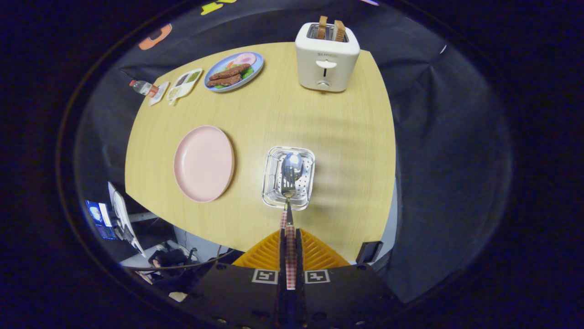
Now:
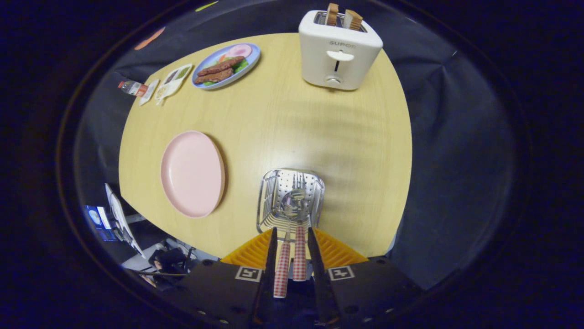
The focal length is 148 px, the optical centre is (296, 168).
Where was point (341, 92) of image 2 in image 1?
[330, 93]
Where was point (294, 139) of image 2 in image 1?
[292, 133]
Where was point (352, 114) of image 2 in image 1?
[341, 112]
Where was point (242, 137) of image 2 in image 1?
[250, 132]
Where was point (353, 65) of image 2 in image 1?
[338, 71]
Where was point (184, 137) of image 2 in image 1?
[198, 132]
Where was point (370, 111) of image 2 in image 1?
[356, 109]
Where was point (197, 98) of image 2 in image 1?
[209, 99]
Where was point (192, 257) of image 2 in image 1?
[193, 258]
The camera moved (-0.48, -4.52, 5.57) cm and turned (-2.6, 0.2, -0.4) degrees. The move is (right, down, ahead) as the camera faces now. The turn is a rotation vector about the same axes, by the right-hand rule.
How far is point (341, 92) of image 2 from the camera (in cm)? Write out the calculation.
Match in image 1: (330, 93)
Lens distortion: too large to triangulate
Depth ≈ 26.7 cm
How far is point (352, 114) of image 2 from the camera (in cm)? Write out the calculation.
Match in image 1: (341, 112)
Lens distortion: too large to triangulate
Depth ≈ 26.7 cm
